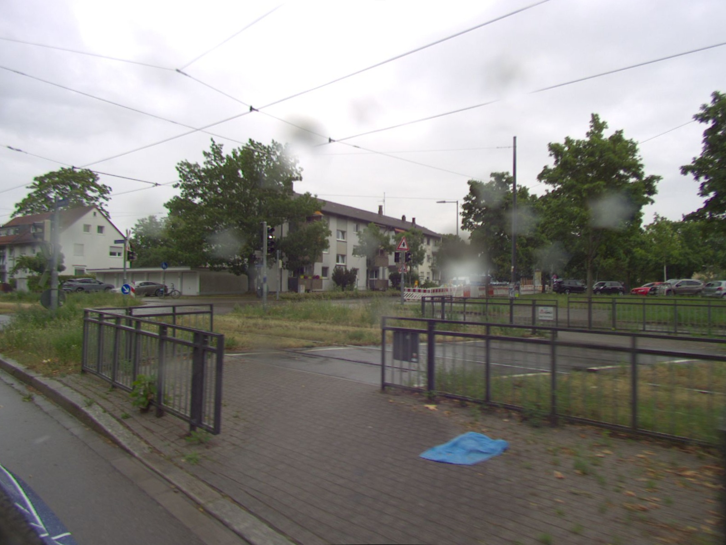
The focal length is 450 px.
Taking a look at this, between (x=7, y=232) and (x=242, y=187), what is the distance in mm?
46459

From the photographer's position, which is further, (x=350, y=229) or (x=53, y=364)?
(x=350, y=229)

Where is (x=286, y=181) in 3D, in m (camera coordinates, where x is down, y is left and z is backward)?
(-6.96, 6.02, -36.18)

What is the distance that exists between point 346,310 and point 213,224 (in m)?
23.1

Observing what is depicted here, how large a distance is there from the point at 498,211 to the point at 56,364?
93.1 feet

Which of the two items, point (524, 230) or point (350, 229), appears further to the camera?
point (350, 229)

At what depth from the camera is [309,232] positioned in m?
37.1

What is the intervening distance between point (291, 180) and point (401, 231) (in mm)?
29961

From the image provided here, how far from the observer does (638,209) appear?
23.9 metres

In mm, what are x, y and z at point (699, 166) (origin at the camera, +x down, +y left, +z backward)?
(-4981, -16313, -21225)

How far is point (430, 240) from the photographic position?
74.1m

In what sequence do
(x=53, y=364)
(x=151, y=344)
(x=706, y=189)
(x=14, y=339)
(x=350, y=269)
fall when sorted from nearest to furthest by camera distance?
(x=53, y=364)
(x=151, y=344)
(x=14, y=339)
(x=706, y=189)
(x=350, y=269)

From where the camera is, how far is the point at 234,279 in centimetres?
4526

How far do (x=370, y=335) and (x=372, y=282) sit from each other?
46142 mm

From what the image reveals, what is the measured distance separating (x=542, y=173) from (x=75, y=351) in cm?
2355

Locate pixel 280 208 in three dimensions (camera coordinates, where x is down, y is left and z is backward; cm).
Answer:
(-482, 635, -3538)

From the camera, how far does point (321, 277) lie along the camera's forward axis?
5017 centimetres

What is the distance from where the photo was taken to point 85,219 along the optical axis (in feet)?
197

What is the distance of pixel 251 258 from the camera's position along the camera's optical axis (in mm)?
40728

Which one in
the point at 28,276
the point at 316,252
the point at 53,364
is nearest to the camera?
the point at 53,364

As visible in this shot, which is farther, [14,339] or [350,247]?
[350,247]

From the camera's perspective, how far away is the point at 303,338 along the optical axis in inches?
454

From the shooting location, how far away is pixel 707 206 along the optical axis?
18499 mm
